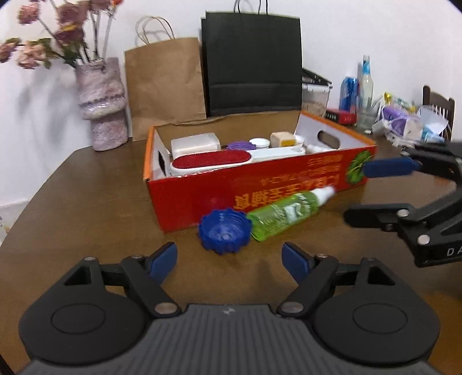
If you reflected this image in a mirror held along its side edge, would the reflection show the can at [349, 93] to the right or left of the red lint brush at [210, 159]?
Left
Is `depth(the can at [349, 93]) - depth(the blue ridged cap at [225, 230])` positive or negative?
Positive
